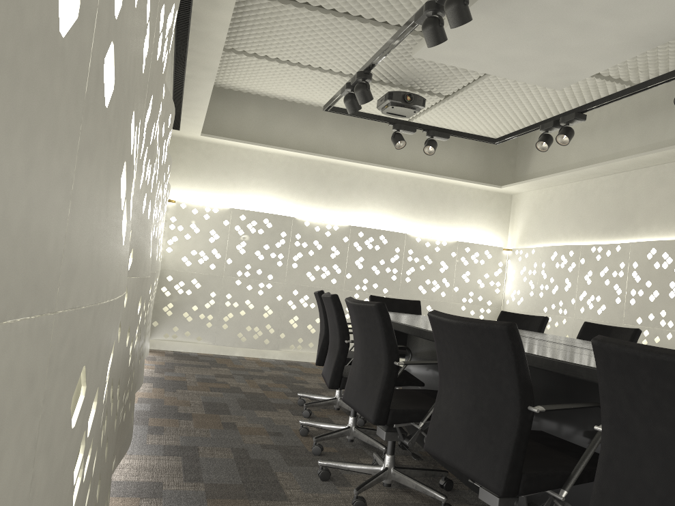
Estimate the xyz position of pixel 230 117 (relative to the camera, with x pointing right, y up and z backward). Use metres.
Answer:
(-1.04, 1.32, -5.90)

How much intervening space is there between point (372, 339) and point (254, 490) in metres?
0.72

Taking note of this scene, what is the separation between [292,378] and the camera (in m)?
4.92

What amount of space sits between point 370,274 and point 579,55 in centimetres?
330

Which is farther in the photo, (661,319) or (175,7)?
(661,319)

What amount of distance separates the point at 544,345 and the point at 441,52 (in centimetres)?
180

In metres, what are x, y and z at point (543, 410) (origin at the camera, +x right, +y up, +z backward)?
(0.53, -0.40, -1.55)

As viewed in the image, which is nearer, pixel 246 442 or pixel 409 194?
pixel 246 442

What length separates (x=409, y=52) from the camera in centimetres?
430

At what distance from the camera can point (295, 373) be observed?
17.2ft

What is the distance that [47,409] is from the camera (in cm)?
40

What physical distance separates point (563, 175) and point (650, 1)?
119 inches

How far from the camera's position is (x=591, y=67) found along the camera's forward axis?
11.0ft

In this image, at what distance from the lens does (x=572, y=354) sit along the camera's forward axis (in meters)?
2.11

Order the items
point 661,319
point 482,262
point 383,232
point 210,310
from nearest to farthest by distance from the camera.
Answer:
1. point 661,319
2. point 210,310
3. point 383,232
4. point 482,262

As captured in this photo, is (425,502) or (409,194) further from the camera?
(409,194)

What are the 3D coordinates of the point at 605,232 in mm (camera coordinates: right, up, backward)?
(2303, 176, -5228)

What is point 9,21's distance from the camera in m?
0.25

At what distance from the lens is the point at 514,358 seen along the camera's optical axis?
5.11 feet

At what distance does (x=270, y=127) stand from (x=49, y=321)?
579cm

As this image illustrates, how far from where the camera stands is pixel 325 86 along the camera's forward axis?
525 centimetres

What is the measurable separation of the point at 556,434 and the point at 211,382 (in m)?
2.79

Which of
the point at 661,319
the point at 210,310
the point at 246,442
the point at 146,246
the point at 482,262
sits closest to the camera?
the point at 146,246
